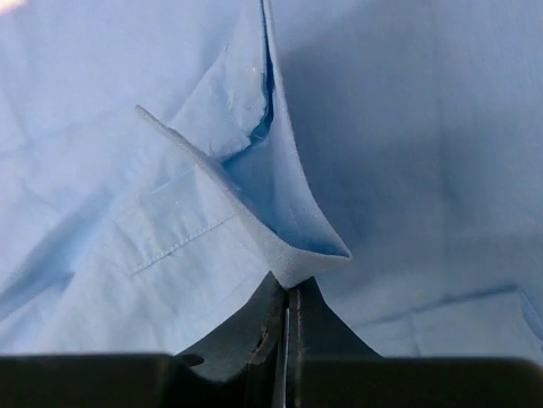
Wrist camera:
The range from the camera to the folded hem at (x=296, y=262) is 13.1 centimeters.
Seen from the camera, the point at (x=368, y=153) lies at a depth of 18.9 centimeters.
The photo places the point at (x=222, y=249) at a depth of 22.7 centimeters.
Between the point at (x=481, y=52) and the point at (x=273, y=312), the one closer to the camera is the point at (x=273, y=312).
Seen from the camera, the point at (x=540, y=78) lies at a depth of 15.3 centimeters.
